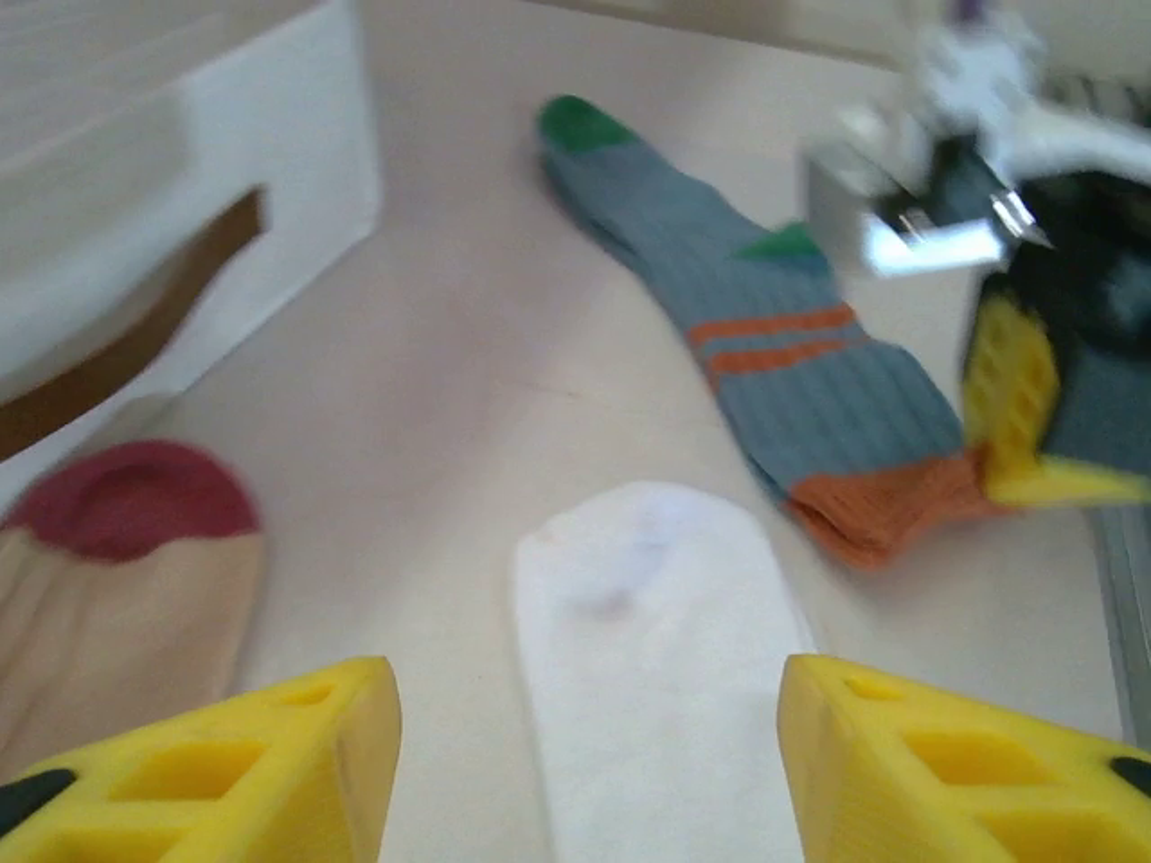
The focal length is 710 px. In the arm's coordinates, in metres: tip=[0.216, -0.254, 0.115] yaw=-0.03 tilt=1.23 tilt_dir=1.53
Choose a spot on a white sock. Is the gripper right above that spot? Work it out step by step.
White sock: pixel (657, 630)
Going straight down, the gripper lands: below the image
Gap right in the image ≈ 0.024 m
Gap up in the image ≈ 0.066 m
Image right, in the arm's axes = (cos(yaw), sin(yaw)) = (cos(-0.03), sin(-0.03)) = (1.000, -0.030)
Image up, in the arm's axes = (-sin(yaw), cos(yaw)) = (0.030, 1.000)
Move = gap right * image right + gap up * image up = 0.024 * (1.000, -0.030) + 0.066 * (0.030, 1.000) = (0.026, 0.065) m
New position = tip + move = (0.216, -0.254) + (0.026, 0.065) = (0.242, -0.189) m
Length of the move = sqrt(0.026^2 + 0.065^2) = 0.070 m
Lined up (within 0.02 m)? 0.070 >= 0.02, so no
